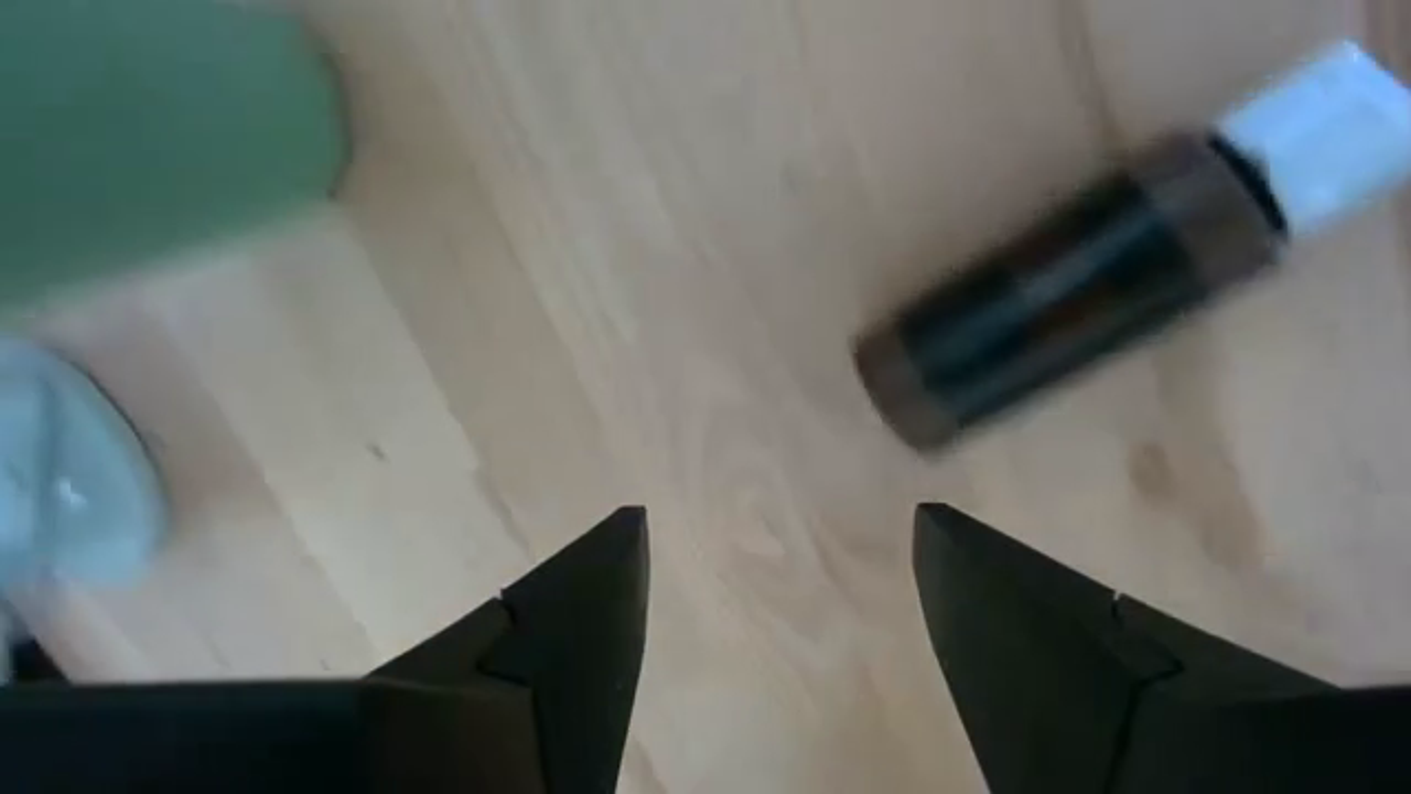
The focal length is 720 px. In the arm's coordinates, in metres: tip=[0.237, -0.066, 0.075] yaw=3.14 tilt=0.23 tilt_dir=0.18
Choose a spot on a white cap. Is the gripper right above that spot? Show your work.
White cap: at (1330, 137)
Where the gripper would land: (826, 354)
Gap right in the image ~ 0.090 m
Gap up in the image ~ 0.054 m
Image right, in the arm's axes = (cos(yaw), sin(yaw)) = (cos(3.14), sin(3.14)) = (-1.000, 0.002)
Image up, in the arm's axes = (-sin(yaw), cos(yaw)) = (-0.002, -1.000)
Move = gap right * image right + gap up * image up = 0.090 * (-1.000, 0.002) + 0.054 * (-0.002, -1.000) = (-0.090, -0.054) m
Target = tip + move = (0.237, -0.066) + (-0.090, -0.054) = (0.147, -0.120) m
Distance to move = sqrt((-0.090)**2 + (-0.054)**2) = 0.105 m
Lined up (within 0.02 m)? 0.105 >= 0.02, so no
